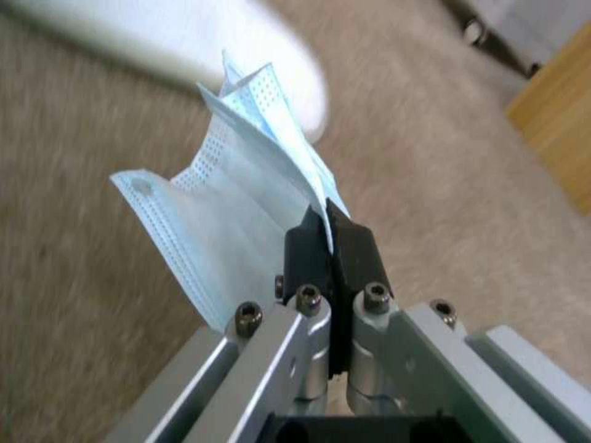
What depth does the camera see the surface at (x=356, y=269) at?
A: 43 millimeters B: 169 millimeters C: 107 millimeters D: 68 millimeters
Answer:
C
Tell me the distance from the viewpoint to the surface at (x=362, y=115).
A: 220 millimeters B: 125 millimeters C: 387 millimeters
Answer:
C
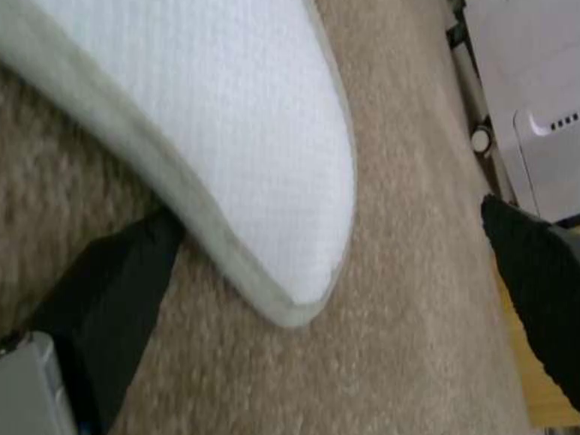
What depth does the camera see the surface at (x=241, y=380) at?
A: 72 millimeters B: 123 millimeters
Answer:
B
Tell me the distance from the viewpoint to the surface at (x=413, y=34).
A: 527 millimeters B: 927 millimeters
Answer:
A
